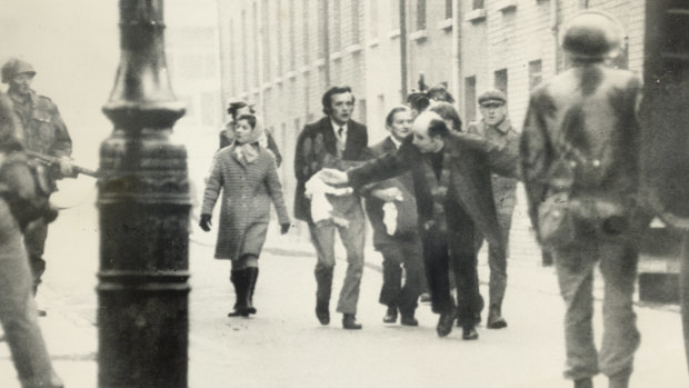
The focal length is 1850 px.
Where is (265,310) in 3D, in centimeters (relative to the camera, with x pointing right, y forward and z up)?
(-70, 1636, -103)

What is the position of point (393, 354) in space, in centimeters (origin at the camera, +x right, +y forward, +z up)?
(33, 1227, -106)

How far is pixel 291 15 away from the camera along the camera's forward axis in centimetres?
4016

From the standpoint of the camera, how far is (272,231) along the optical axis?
4306 cm

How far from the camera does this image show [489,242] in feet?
43.7

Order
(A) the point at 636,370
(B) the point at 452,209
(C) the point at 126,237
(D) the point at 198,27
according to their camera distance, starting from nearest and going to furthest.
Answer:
(C) the point at 126,237 < (A) the point at 636,370 < (B) the point at 452,209 < (D) the point at 198,27

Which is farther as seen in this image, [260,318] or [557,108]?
[260,318]

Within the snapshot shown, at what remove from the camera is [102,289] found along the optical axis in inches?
264

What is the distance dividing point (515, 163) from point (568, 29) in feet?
13.7

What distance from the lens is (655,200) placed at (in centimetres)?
883

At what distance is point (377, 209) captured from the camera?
1470cm

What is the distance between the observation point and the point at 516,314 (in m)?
15.6

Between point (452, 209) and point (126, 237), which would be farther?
point (452, 209)

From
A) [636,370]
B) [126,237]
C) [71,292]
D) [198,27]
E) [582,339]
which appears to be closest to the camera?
[126,237]

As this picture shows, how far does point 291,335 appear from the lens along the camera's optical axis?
13.8 m

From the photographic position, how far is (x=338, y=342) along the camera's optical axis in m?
13.2

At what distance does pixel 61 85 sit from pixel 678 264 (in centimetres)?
668

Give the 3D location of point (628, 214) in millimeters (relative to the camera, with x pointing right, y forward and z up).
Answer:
(1296, 8430, -91)

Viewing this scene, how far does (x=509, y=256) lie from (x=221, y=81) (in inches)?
453

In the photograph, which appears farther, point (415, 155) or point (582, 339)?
point (415, 155)

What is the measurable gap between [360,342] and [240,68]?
3111 cm

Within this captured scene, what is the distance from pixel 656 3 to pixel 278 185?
3.57 m

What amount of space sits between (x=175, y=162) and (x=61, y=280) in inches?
540
